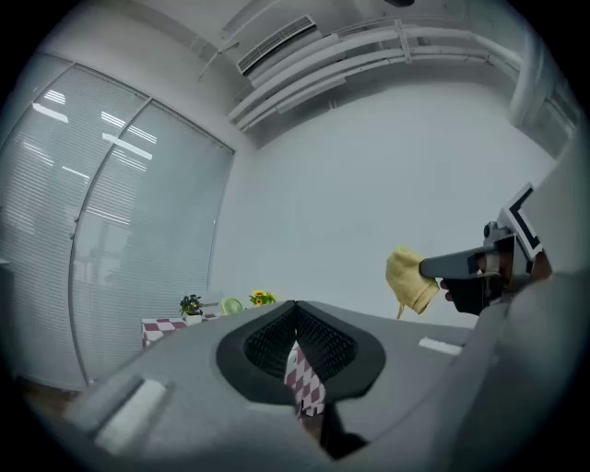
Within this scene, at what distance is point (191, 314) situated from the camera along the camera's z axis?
1.645 feet

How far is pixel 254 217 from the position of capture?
1.32 m

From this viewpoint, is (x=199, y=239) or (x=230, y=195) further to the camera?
(x=230, y=195)

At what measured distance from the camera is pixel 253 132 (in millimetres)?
1704

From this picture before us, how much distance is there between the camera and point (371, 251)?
0.72 m

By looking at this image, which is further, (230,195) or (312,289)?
(230,195)

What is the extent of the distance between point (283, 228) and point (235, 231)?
22.74 inches

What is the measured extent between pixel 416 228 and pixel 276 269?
94.7 centimetres

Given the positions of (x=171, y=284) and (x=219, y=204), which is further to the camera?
(x=219, y=204)

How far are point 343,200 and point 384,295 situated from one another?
63.0 cm

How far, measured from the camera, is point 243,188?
150.9 centimetres

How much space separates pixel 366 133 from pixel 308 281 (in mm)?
1230

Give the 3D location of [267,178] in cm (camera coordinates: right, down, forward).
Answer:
(-28.0, -59.0, 138.7)

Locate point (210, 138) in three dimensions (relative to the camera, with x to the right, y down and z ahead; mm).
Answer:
(-890, -1020, 1173)

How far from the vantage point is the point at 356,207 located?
2.726 ft

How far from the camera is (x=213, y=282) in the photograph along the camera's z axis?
1.09 metres

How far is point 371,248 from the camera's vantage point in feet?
2.38

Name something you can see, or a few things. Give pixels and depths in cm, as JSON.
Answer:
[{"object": "cloth", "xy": [407, 279], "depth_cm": 15.6}]
